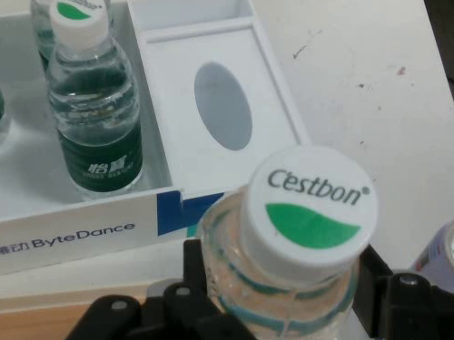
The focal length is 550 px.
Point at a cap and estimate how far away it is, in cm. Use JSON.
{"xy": [310, 202], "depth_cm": 14.3}
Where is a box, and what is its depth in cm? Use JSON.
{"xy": [199, 125], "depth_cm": 41.3}
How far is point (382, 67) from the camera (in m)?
0.555
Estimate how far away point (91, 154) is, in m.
0.378
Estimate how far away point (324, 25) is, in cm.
58.5
